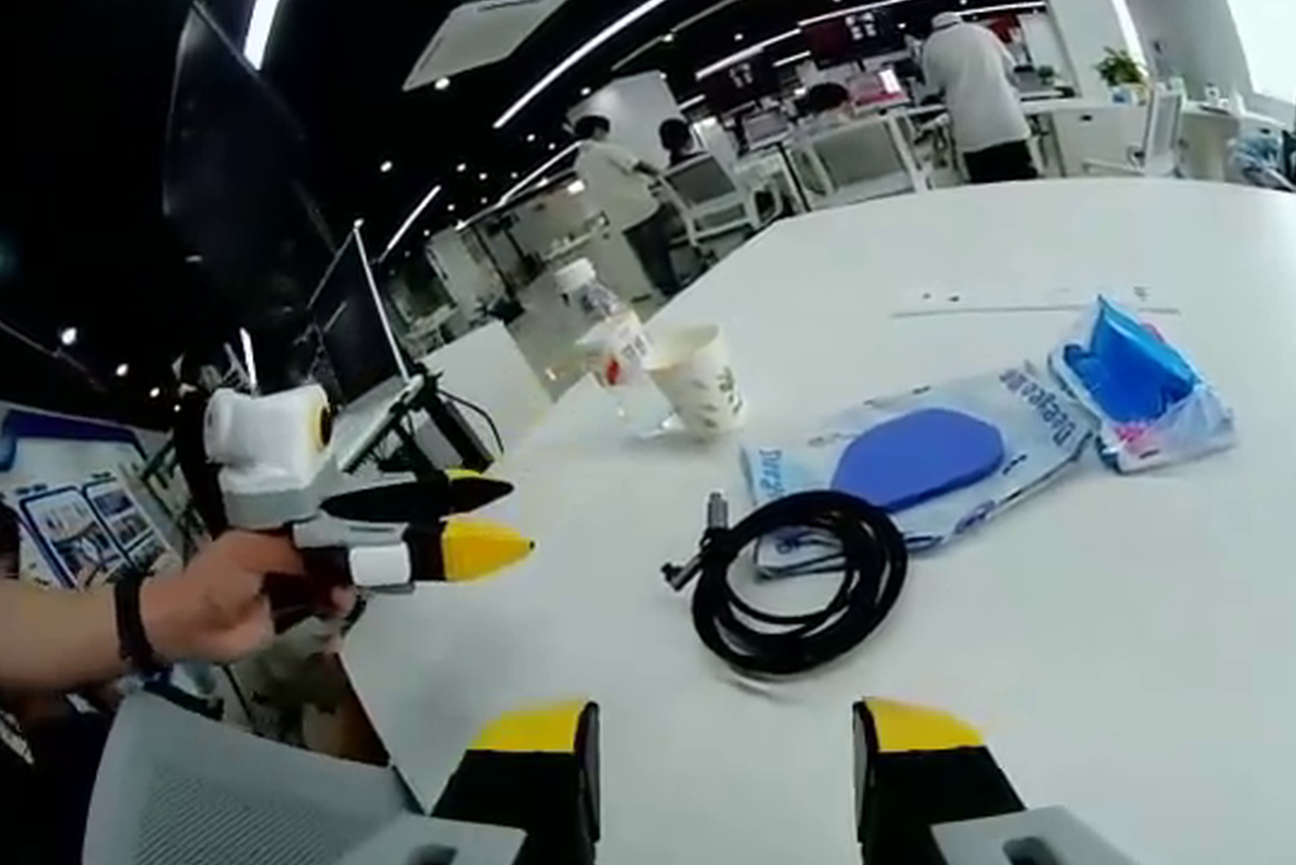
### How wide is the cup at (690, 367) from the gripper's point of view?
In reality, the cup at (690, 367) is 2.3 inches wide.

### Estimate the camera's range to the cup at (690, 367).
The estimated depth of the cup at (690, 367) from the camera is 14.8 inches.

